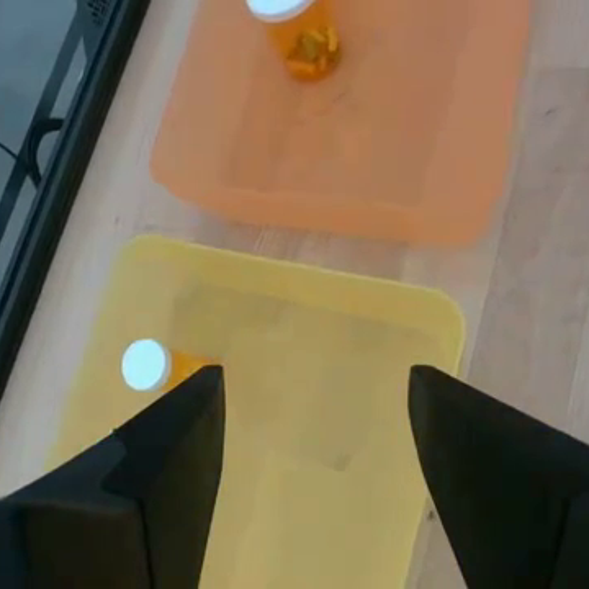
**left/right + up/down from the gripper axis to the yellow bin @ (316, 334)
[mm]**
right: 15 mm, down: 68 mm

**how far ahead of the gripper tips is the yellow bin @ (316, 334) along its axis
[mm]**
184 mm

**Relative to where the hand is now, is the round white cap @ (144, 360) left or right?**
left

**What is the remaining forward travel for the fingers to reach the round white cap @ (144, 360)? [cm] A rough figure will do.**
15 cm

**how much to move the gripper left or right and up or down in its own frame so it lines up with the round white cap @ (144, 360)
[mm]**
left: 75 mm, down: 66 mm

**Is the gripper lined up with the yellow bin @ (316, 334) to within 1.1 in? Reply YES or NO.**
NO

